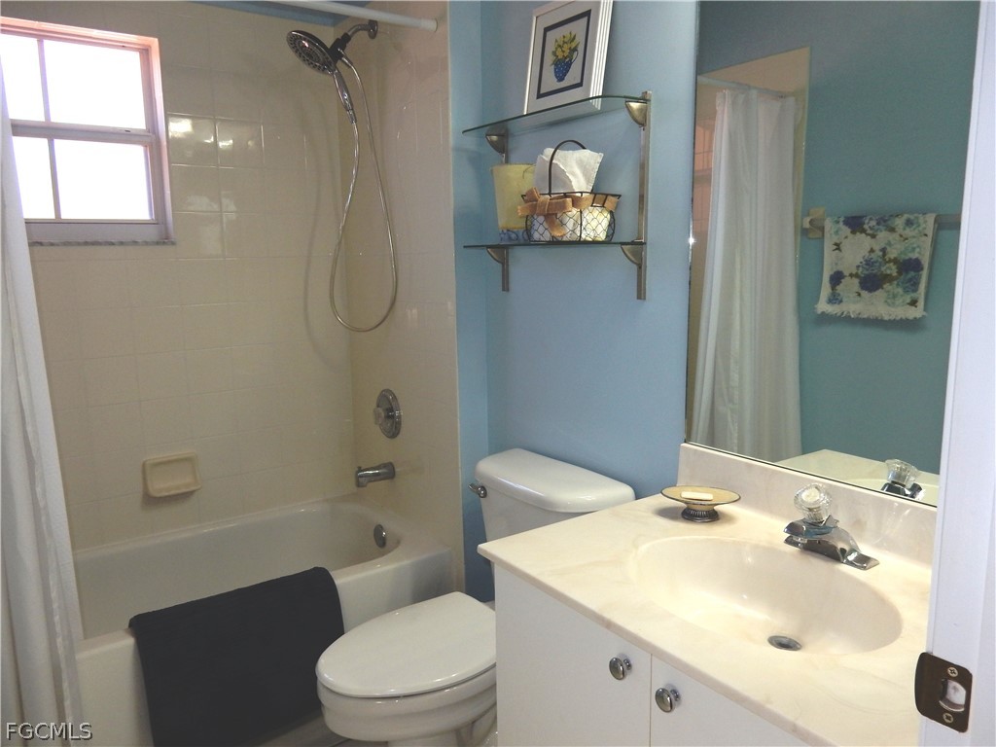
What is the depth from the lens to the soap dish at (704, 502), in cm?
146.7
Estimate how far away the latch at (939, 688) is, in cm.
62.3
